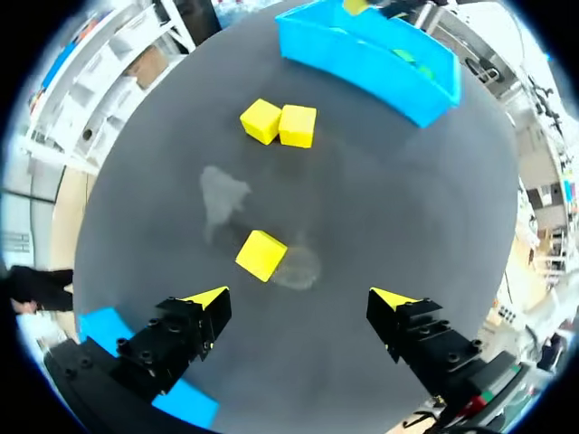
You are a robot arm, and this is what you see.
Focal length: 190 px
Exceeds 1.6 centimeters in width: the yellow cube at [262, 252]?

yes

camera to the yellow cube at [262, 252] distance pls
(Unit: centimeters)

Looks like 14.5 centimeters.

